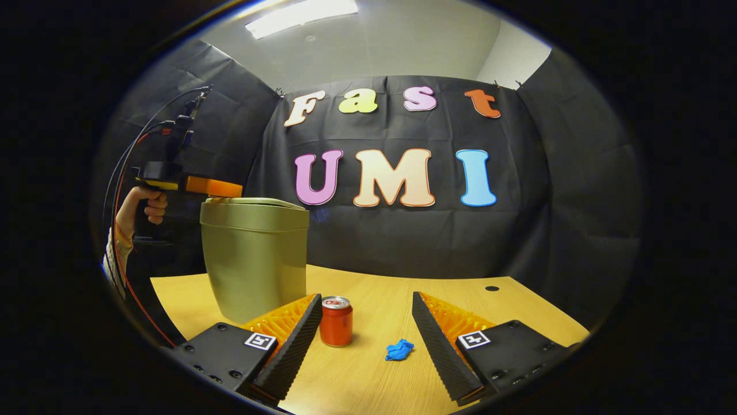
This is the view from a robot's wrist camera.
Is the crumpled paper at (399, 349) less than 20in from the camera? Yes.
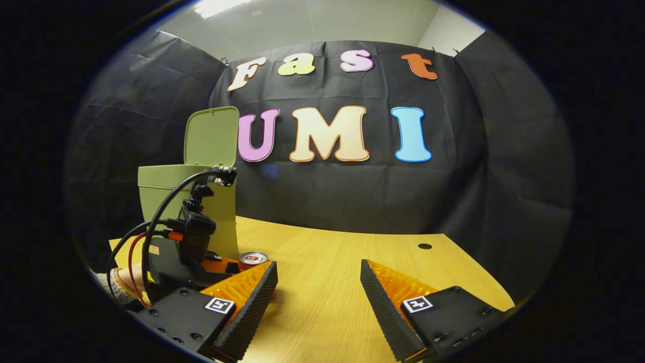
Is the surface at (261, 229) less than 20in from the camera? No.
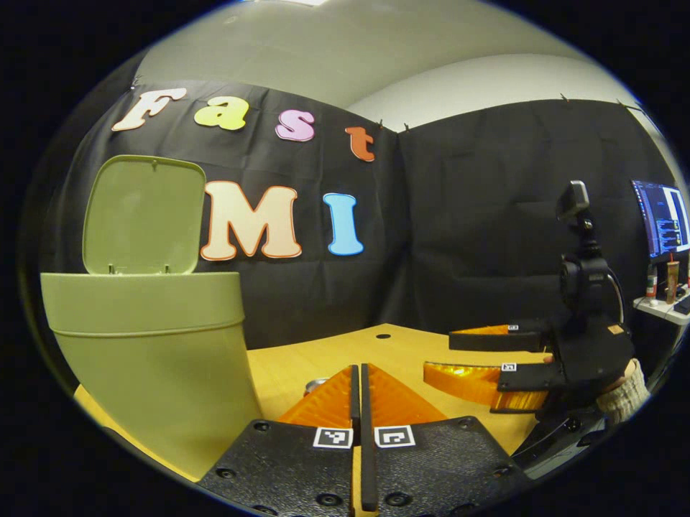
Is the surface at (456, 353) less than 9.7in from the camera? No.
